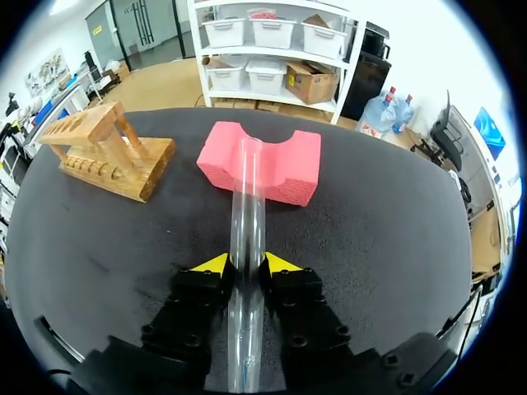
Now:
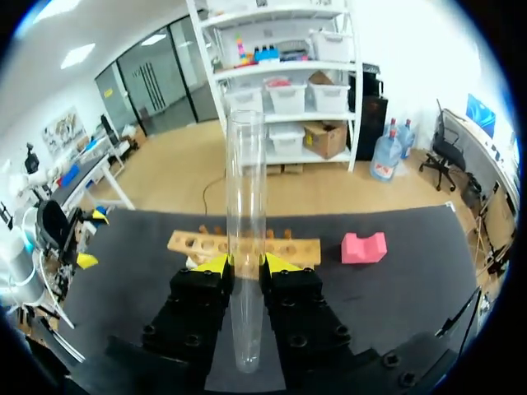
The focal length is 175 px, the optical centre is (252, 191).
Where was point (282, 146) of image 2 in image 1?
[259, 81]
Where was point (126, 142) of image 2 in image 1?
[108, 77]
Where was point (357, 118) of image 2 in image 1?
[351, 69]
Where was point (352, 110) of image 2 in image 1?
[346, 61]
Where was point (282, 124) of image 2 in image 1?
[262, 58]
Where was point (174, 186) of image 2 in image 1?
hidden
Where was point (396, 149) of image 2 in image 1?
[389, 115]
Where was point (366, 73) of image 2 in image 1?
[371, 32]
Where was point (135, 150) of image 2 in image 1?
[116, 84]
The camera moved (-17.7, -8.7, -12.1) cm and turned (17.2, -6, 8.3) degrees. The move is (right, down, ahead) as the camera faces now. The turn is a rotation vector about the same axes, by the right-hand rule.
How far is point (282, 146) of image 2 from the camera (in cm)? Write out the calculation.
Same point in image 1: (259, 81)
Lens distortion: too large to triangulate
Depth by eye ≈ 146.1 cm
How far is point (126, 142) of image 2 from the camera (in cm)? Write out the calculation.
Same point in image 1: (108, 77)
Lens distortion: too large to triangulate
Depth by eye ≈ 279.3 cm
